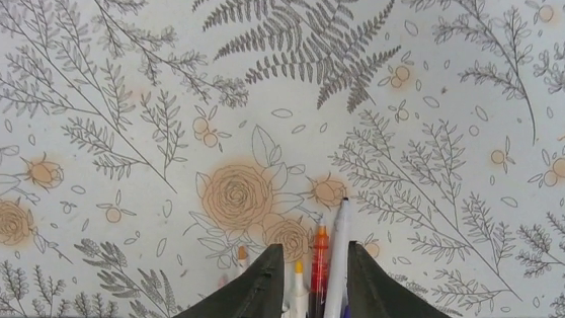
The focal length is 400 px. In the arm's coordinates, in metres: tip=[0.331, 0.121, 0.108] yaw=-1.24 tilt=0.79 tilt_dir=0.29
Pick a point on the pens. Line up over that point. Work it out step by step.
Pens: at (319, 299)
Where the gripper would land: (311, 219)
Gap right in the picture ≈ 0.004 m
Gap up in the picture ≈ -0.048 m
Picture right, in the arm's axes = (cos(yaw), sin(yaw)) = (cos(-1.24), sin(-1.24)) = (0.325, -0.946)
Picture up, in the arm's axes = (-sin(yaw), cos(yaw)) = (0.946, 0.325)
Move = gap right × picture right + gap up × picture up = 0.004 × (0.325, -0.946) + (-0.048) × (0.946, 0.325) = (-0.044, -0.019) m
Goal = tip + move = (0.331, 0.121) + (-0.044, -0.019) = (0.287, 0.102) m
Distance to move = √((-0.044)² + (-0.019)²) = 0.048 m
Lined up to begin with (within 0.02 m)? 0.048 ≥ 0.02, so no
